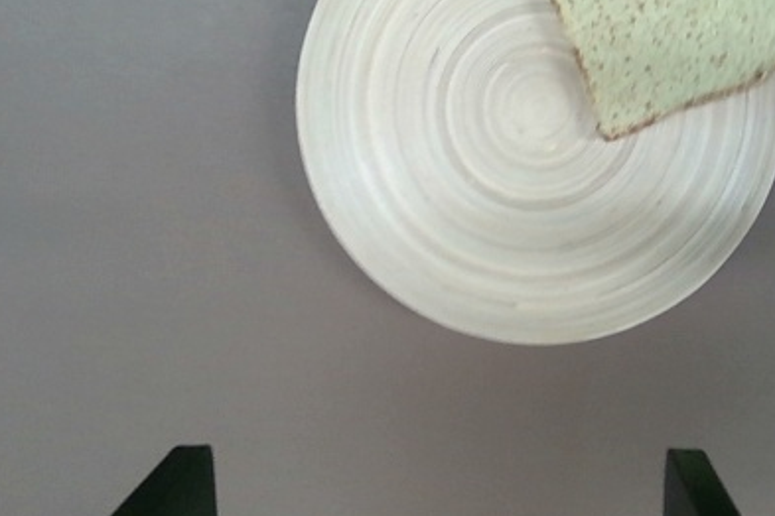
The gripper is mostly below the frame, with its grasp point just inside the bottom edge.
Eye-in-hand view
Point the gripper at the bread near <689, 14>: going by the camera picture, up or down? up
The bread near <689, 14>: still ahead of the fingertips after they advance 71 cm in the direction they face? Write 1 for yes and 0 for no. 0
What's the left/right, up/down, in/out move that gets the jaws onto the plate near <482, 176>? right: 0.6 cm, up: 5.1 cm, forward: 34.3 cm
left shift needed to align gripper with the bread near <689, 14>? Write 1 for yes and 0 for no. 0
